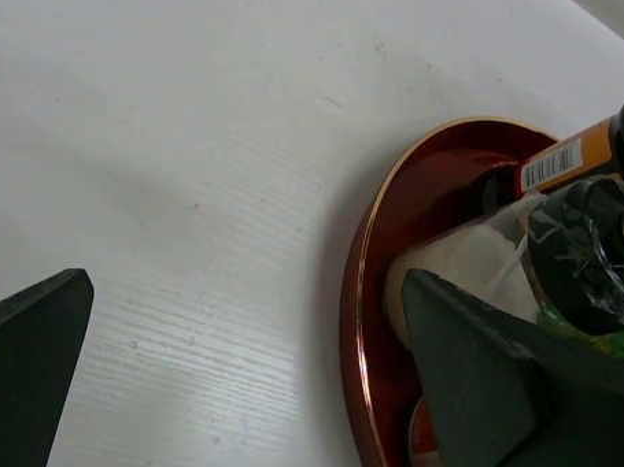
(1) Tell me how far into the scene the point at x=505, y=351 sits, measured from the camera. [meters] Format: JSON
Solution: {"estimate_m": 0.091}
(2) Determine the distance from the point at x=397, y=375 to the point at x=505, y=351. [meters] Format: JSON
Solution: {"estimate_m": 0.183}
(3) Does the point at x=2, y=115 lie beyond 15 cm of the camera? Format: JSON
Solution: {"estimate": true}
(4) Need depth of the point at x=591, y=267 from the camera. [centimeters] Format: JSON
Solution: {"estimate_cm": 19.3}
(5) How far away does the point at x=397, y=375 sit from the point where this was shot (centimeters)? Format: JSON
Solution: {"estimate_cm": 26.7}
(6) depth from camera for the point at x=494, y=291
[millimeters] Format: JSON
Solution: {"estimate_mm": 226}
